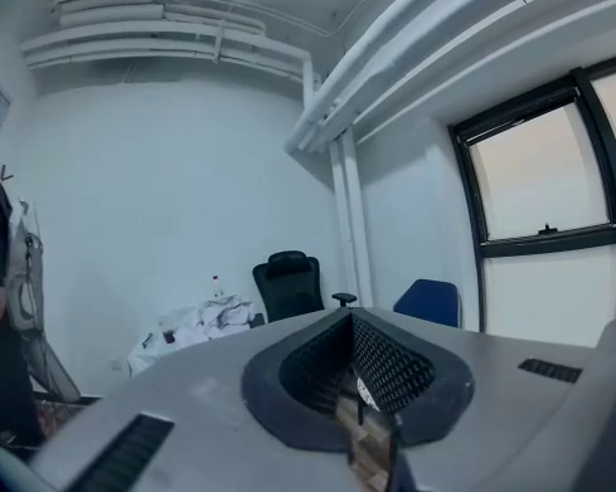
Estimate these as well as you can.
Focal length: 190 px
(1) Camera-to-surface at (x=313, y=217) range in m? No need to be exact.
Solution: The camera is 1.7 metres from the surface at (x=313, y=217).
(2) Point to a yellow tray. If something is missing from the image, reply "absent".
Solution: absent
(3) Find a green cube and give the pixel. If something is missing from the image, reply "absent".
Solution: absent
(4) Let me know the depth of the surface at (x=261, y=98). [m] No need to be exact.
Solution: That's 1.5 metres.
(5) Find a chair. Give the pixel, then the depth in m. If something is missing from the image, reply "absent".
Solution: (x=428, y=300), 0.8 metres
